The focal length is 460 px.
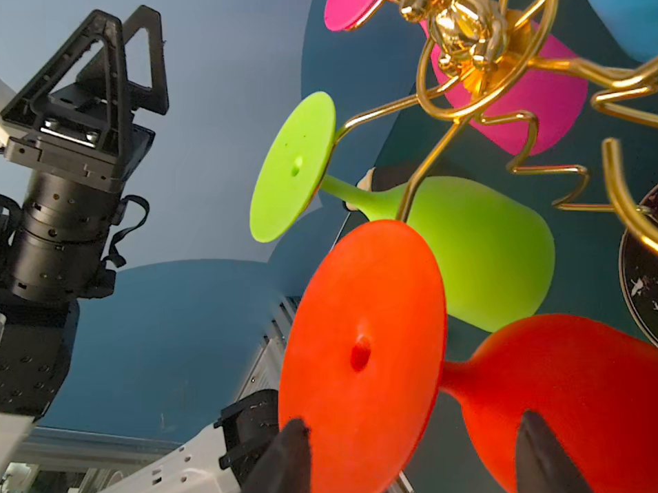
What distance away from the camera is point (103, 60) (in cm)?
30.1

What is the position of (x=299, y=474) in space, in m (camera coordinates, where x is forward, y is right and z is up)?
(0.094, -0.004, -0.038)

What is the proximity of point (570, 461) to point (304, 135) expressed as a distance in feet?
0.63

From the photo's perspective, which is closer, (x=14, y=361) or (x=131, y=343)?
(x=14, y=361)

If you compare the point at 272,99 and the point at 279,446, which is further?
the point at 272,99

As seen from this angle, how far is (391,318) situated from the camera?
13.2 cm

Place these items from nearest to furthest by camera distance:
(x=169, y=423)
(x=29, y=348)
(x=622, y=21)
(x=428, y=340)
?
(x=428, y=340) → (x=622, y=21) → (x=29, y=348) → (x=169, y=423)

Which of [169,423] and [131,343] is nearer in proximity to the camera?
[131,343]

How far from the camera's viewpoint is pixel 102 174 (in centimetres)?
33.4

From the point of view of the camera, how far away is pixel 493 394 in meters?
0.13

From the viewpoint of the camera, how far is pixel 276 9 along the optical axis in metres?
0.70

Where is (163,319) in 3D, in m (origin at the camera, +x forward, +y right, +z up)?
(0.826, -0.256, -0.101)

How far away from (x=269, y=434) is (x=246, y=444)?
2.4 centimetres

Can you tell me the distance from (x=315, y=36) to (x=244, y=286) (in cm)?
41.6

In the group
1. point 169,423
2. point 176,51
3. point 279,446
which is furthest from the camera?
point 169,423

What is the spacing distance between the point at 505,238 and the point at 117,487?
458 mm

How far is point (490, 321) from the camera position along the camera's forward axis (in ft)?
0.94

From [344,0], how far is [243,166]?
52.8 centimetres

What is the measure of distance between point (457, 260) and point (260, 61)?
568mm

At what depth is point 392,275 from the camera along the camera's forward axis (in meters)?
0.14

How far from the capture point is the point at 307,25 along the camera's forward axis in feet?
2.37

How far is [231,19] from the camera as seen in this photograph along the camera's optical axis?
0.68m

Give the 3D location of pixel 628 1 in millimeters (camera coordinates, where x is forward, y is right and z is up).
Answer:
(223, 169, 129)
